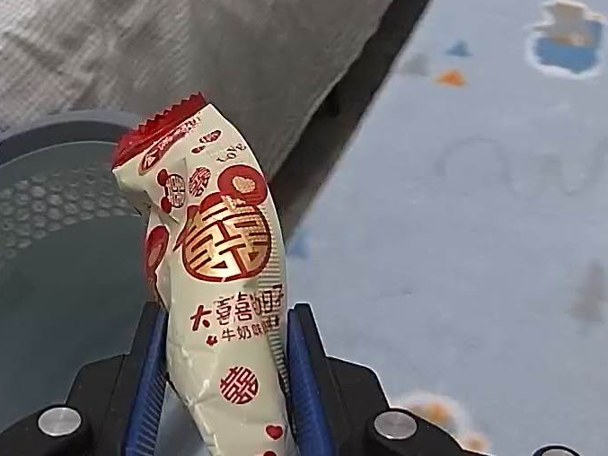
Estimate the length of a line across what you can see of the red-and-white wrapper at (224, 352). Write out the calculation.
Actual span ≈ 2.4 cm
Edges: (168, 368), (286, 336)
Apparent span = √((286 - 168)² + (368 - 336)²) = 122 px
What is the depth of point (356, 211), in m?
0.268
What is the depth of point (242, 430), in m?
0.094
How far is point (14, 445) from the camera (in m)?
0.070
